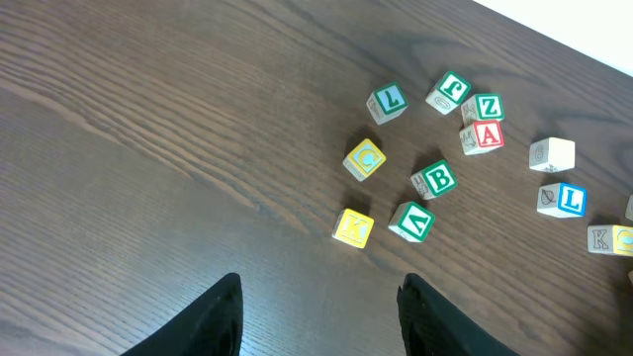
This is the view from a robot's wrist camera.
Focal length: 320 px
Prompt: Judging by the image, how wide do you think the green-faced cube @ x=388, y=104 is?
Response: 0.039 meters.

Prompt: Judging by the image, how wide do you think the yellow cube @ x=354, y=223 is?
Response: 0.032 meters.

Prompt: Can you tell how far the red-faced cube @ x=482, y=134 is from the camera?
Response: 0.339 meters.

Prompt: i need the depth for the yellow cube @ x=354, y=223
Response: 0.309 meters.

